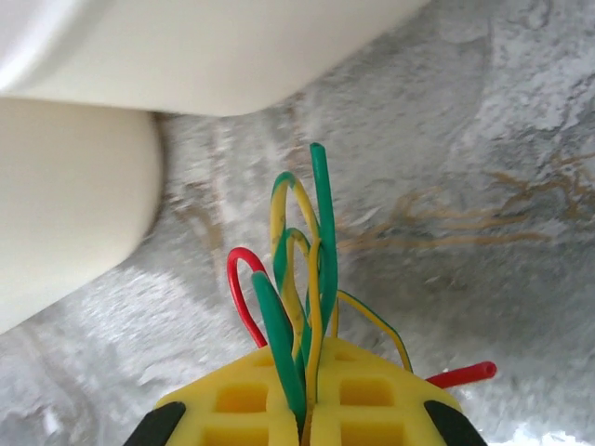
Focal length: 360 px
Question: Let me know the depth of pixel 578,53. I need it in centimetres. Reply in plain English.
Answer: Pixel 578,53 is at a depth of 8.0 cm.

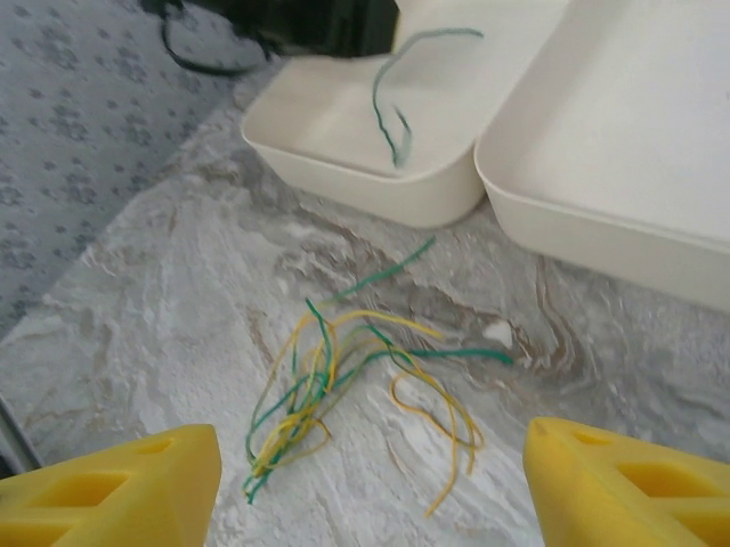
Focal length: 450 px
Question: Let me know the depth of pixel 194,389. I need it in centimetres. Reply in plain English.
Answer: Pixel 194,389 is at a depth of 38.7 cm.

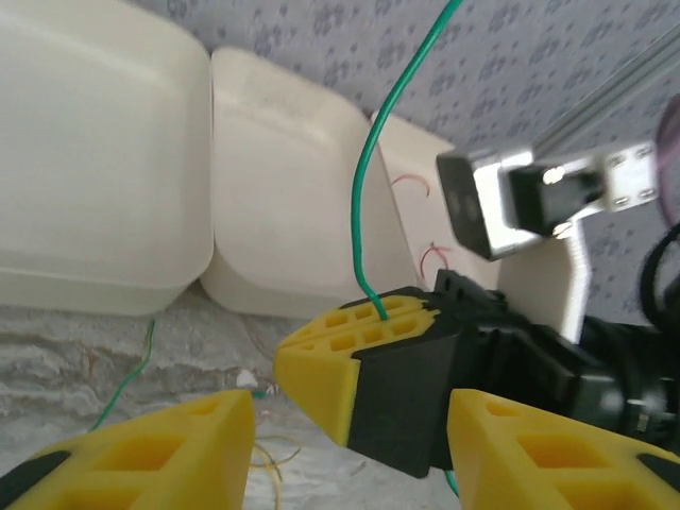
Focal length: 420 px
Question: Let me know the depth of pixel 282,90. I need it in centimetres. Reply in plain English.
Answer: Pixel 282,90 is at a depth of 61.6 cm.

